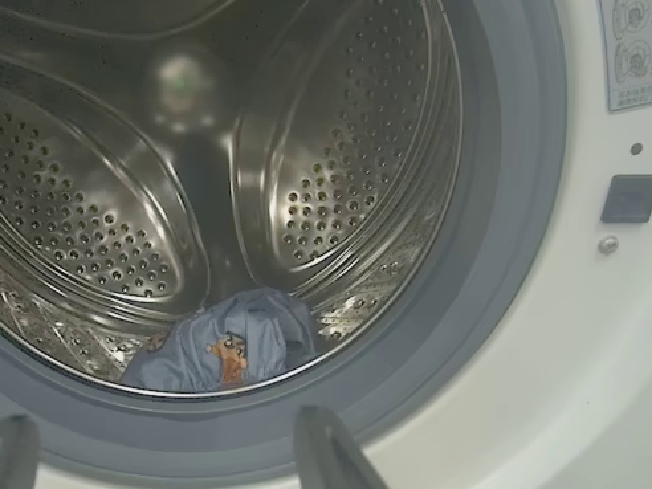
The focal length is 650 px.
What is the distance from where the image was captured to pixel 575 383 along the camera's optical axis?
1.136ft

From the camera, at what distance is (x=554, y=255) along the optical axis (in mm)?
322

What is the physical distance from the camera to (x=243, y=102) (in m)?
0.572

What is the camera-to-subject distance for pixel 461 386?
1.125ft

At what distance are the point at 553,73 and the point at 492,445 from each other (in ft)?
0.612

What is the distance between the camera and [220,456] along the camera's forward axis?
1.104 feet

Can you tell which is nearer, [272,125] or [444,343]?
[444,343]

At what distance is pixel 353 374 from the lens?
0.360m

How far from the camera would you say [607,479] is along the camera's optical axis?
1.176 ft

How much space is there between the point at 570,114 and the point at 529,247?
5.8 cm

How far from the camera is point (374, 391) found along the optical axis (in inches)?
13.32

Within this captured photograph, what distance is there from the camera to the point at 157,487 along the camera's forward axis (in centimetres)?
33.4

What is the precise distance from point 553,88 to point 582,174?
0.042 metres

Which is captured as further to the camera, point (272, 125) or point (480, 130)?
point (272, 125)

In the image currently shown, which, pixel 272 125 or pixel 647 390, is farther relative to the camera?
pixel 272 125

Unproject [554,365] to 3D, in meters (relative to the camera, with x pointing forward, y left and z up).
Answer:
(0.344, -0.111, -0.061)

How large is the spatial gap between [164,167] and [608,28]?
0.387 metres

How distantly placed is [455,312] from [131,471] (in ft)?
0.608

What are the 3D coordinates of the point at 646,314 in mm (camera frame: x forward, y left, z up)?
(333, -147, -34)

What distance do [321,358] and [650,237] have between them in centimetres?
17.8

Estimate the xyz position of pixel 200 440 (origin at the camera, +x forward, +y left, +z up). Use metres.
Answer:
(0.342, 0.067, -0.108)
